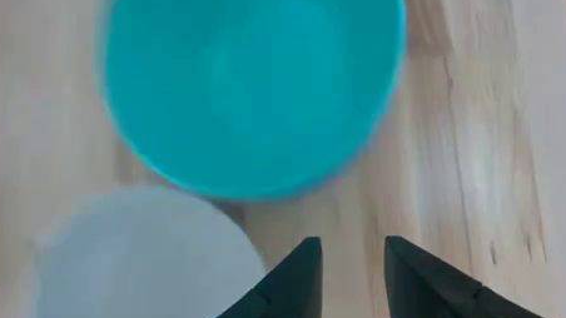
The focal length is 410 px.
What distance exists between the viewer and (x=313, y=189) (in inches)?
12.12

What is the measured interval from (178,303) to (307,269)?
0.258 m

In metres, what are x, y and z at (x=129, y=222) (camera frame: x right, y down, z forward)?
(-0.117, 0.049, 0.317)

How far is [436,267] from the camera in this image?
82 millimetres

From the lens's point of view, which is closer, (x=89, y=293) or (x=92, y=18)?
(x=89, y=293)

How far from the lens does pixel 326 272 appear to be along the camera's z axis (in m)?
0.299

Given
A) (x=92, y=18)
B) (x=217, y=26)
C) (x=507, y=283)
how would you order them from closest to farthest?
(x=217, y=26) → (x=507, y=283) → (x=92, y=18)

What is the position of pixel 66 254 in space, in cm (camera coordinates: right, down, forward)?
(-13.6, 6.1, 26.3)

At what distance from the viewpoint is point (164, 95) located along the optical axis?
22.9 cm

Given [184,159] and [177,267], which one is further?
[177,267]

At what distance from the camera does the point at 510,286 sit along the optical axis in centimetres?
27.9

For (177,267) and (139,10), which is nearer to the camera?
(139,10)

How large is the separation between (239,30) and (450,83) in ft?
0.533

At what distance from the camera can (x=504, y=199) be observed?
0.942 ft

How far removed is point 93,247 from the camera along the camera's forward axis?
28.2 centimetres

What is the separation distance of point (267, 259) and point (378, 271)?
8.4 centimetres

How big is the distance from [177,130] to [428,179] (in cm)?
18.4

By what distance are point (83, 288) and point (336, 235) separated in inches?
7.05

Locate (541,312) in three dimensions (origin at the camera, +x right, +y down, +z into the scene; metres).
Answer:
(0.187, 0.111, 0.274)

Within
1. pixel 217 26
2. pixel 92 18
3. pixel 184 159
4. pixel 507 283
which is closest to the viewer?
pixel 184 159

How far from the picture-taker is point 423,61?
12.14 inches

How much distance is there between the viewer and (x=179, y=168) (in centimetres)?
20.0

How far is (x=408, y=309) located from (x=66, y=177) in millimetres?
323
